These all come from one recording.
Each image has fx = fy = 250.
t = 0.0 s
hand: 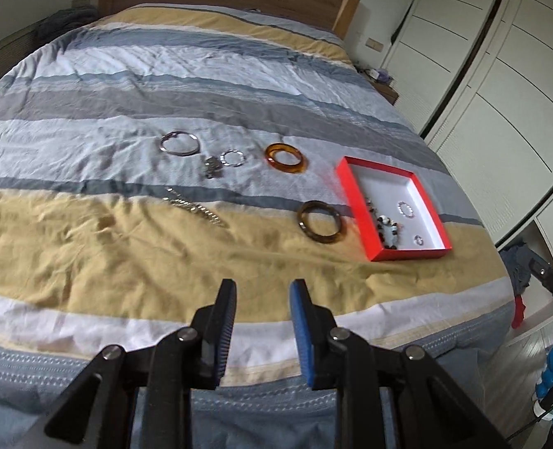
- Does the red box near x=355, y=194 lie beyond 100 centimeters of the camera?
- No.
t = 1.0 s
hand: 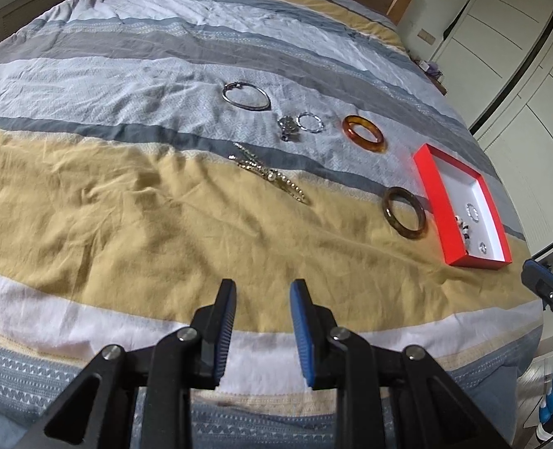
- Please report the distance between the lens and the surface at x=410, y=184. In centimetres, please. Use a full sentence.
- From where the picture was taken, the surface at x=410, y=184 is about 34.4 centimeters away.
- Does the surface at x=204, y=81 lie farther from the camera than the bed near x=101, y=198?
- Yes.
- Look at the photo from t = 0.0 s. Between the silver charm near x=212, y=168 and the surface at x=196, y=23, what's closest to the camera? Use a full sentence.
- In the comparison between the silver charm near x=212, y=168 and the surface at x=196, y=23, the closer to the camera is the silver charm near x=212, y=168.
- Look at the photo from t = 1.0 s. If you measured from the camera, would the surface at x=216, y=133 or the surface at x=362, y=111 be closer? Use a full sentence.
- Depth-wise, of the surface at x=216, y=133 and the surface at x=362, y=111, the nearer is the surface at x=216, y=133.
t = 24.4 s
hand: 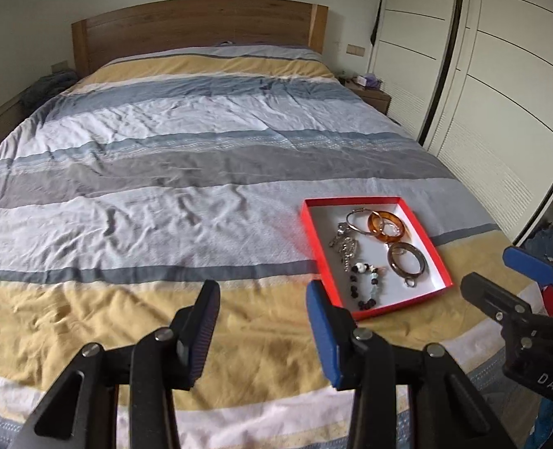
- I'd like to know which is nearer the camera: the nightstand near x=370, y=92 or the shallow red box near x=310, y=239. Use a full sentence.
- Of the two, the nightstand near x=370, y=92 and the shallow red box near x=310, y=239, the one nearest the camera is the shallow red box.
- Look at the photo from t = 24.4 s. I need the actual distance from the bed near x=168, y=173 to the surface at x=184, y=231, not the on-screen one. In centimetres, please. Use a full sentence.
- As the crow flies, the bed near x=168, y=173 to the surface at x=184, y=231 is 16.7 centimeters.
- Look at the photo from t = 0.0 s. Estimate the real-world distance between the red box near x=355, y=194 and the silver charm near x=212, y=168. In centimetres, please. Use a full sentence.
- The silver charm near x=212, y=168 lies at a distance from the red box near x=355, y=194 of about 24.0 centimeters.
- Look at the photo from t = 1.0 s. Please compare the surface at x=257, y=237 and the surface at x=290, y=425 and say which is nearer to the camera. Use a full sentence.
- Between the surface at x=257, y=237 and the surface at x=290, y=425, the lens is nearest to the surface at x=290, y=425.
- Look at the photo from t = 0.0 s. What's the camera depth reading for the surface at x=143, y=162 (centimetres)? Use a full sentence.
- The surface at x=143, y=162 lies at roughly 34.2 centimeters from the camera.
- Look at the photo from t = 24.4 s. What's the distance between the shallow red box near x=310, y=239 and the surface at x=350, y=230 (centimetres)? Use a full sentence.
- Measured point to point, the shallow red box near x=310, y=239 and the surface at x=350, y=230 are 8.1 centimeters apart.
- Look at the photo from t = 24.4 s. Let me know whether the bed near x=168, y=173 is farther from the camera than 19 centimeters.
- Yes.
